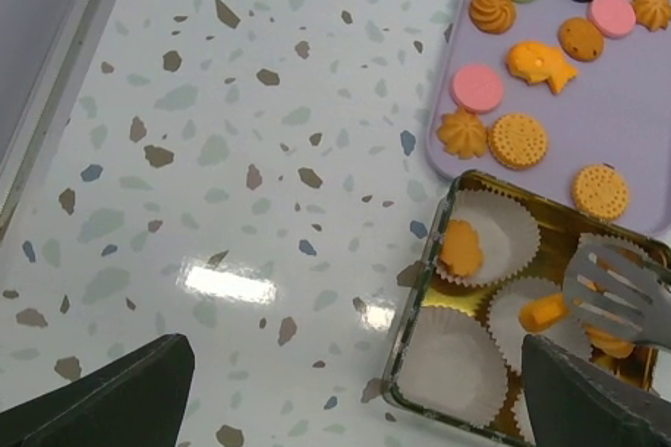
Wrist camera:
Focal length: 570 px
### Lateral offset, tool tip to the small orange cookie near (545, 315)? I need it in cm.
right 11.5cm

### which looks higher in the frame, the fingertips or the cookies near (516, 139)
the cookies near (516, 139)

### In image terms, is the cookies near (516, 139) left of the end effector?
no

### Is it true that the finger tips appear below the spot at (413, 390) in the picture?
no

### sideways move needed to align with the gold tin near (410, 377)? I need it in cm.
right 2.7cm

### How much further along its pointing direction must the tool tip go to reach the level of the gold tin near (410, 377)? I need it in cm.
12.0cm

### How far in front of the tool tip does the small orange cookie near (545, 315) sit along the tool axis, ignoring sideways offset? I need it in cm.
13.9cm

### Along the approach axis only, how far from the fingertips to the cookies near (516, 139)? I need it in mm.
295mm

